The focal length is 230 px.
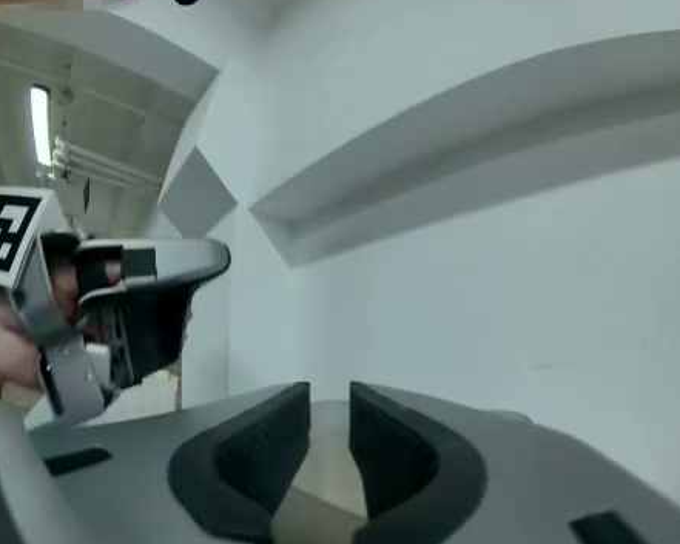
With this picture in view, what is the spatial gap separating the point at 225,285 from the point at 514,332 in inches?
24.36

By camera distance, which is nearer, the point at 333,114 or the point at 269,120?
the point at 333,114

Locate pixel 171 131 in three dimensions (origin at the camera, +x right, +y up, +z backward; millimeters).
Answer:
(-1718, 1460, -1857)

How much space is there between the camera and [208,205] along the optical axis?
637mm

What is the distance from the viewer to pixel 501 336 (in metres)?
0.34

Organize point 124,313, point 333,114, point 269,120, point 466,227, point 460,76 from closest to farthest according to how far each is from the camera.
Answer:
point 124,313, point 460,76, point 466,227, point 333,114, point 269,120

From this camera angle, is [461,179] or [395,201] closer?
[461,179]

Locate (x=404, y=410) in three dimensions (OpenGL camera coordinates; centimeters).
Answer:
(2.5, -5.2, -7.9)

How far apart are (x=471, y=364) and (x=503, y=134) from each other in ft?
1.47

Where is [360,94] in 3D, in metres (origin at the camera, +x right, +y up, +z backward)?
(0.045, 0.375, -0.423)

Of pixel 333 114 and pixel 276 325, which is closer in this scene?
pixel 333 114

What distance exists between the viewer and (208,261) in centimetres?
15.4

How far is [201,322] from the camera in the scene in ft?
2.02

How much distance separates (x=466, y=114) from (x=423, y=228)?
23.4 cm

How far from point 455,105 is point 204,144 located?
0.61 m

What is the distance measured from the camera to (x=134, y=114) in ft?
5.04

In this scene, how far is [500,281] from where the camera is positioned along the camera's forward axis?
1.178 ft

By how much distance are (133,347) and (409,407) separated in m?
0.19

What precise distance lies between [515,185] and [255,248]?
614mm

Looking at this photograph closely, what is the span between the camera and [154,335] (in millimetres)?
145

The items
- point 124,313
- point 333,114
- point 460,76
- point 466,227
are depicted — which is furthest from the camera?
point 333,114

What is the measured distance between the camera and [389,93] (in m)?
0.38

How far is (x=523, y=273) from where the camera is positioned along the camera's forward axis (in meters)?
0.34
